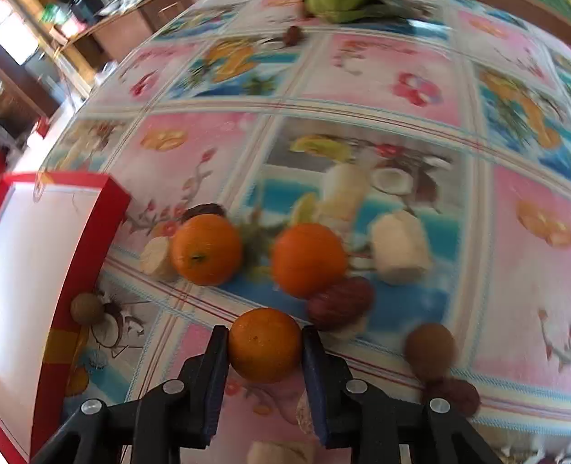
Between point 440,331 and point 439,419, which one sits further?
point 440,331

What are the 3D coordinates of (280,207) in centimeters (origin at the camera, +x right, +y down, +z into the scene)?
(-0.3, -1.4, 15.9)

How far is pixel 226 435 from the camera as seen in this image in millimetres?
108

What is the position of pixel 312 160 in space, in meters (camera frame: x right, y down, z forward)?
(0.017, -0.044, 0.169)

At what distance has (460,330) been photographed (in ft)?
0.363

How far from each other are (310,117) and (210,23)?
29.8 centimetres

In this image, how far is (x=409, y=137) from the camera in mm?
163

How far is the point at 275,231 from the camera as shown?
0.501 ft

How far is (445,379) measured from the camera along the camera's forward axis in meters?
0.095

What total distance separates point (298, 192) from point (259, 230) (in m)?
0.031

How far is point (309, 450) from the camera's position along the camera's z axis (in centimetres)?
10.0

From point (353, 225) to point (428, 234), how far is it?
0.041 meters

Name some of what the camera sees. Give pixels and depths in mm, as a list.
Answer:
- dark date (339, 302): 102 mm

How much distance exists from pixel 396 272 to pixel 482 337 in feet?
0.199

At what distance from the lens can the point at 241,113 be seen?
203 mm

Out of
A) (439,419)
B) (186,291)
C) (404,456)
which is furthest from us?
(186,291)

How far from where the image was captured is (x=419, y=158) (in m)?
0.155

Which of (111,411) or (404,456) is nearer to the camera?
(111,411)
